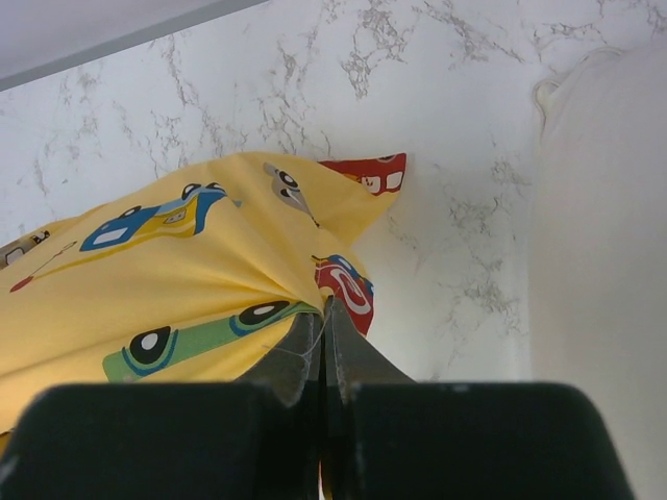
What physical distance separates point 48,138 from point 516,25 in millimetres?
631

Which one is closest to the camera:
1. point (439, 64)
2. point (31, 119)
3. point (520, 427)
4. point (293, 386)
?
point (520, 427)

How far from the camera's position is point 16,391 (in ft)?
0.539

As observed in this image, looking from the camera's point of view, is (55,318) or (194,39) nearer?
(55,318)

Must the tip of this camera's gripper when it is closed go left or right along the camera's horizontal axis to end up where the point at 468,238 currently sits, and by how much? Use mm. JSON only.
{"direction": "right", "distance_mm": 117}

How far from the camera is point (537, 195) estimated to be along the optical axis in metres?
0.321

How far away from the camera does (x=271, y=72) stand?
441mm

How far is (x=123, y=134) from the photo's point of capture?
53.0cm

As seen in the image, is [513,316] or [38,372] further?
[513,316]

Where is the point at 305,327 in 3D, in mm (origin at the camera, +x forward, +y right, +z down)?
(111, -7, 21)

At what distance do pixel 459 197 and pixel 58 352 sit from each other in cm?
30.0

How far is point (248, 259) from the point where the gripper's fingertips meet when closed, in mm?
36

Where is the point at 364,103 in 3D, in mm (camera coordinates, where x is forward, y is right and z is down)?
(393, 31, -143)

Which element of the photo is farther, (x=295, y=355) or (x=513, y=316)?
(x=513, y=316)

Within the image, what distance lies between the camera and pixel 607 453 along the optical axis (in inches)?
1.21

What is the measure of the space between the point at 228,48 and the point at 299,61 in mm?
102

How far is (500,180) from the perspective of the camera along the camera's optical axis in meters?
0.335

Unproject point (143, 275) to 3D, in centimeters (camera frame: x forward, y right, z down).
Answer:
(17.0, -7.9, 1.0)

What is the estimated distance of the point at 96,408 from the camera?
0.108 ft

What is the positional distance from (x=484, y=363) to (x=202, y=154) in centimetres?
36.8

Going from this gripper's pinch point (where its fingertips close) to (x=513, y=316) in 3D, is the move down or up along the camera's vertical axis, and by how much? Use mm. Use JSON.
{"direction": "down", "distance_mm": 31}

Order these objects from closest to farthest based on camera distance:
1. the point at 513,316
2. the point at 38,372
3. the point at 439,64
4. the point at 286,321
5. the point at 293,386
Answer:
1. the point at 293,386
2. the point at 286,321
3. the point at 38,372
4. the point at 513,316
5. the point at 439,64

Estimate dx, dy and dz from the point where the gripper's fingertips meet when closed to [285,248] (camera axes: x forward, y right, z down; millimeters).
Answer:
(18, -17, -22)

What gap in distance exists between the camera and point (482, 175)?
0.342m

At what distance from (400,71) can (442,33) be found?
4.8 cm

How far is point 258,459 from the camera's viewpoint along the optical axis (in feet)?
0.120

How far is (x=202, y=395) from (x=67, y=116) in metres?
0.696
